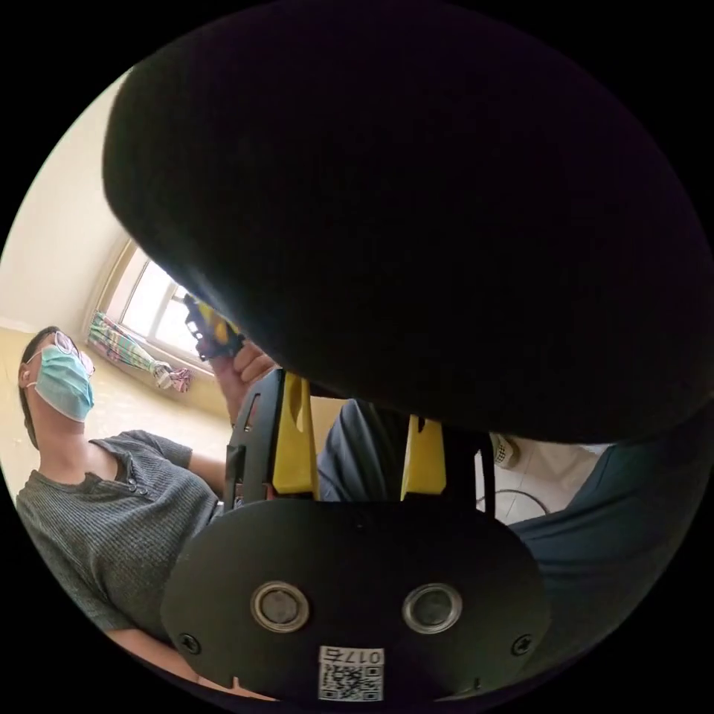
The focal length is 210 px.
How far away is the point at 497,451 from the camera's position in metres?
0.602
